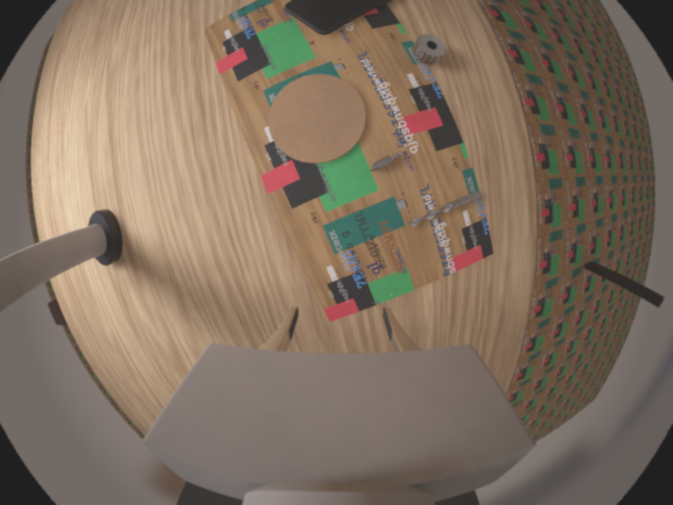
the plug at (384, 162) depth from viewpoint - 0.21 m
camera depth of the coaster at (317, 118) - 0.21 m
the plug at (384, 162) / the gear at (426, 52) distance - 0.14 m
